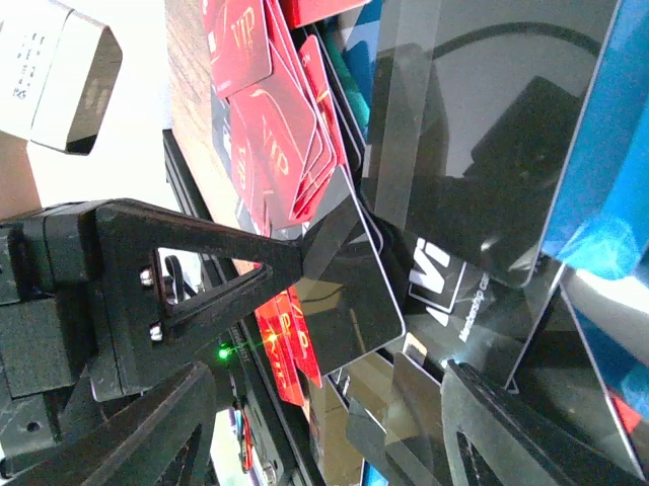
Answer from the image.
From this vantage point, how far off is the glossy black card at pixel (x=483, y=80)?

7.7 centimeters

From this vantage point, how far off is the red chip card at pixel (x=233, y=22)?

16.6 centimeters

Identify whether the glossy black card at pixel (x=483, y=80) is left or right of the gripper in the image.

right

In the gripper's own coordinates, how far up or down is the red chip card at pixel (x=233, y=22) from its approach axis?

8.6 centimeters up

